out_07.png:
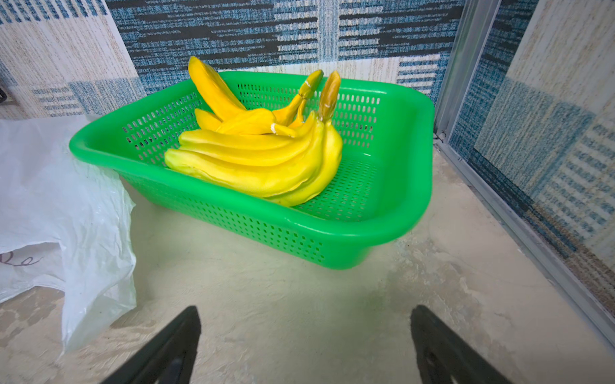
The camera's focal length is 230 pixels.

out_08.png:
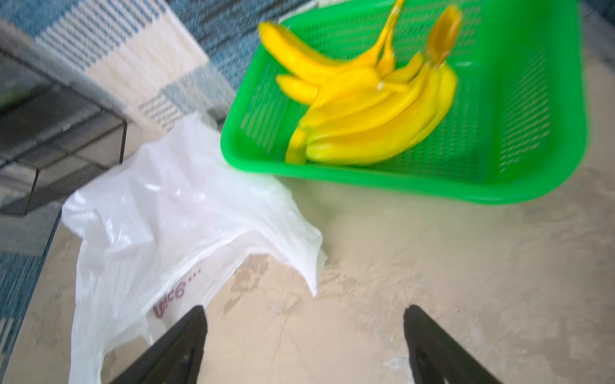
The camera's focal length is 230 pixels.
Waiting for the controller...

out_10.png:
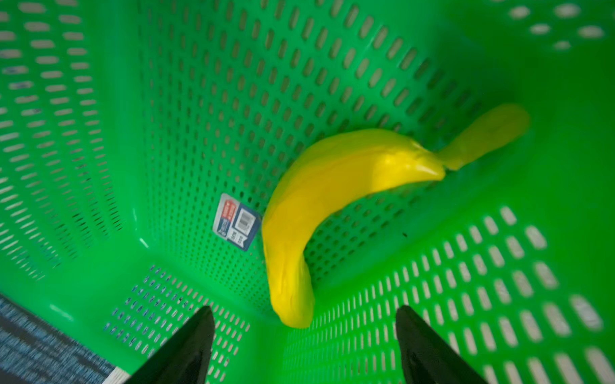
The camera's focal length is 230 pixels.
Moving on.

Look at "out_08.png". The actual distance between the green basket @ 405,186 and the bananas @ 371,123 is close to 10.5 cm.
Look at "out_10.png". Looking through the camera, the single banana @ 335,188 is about 11.6 cm away.
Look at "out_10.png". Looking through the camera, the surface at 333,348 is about 17.7 cm away.
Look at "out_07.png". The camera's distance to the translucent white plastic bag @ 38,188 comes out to 21.1 cm.
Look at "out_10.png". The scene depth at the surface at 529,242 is 9.7 cm.
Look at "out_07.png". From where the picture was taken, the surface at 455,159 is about 42.7 cm away.
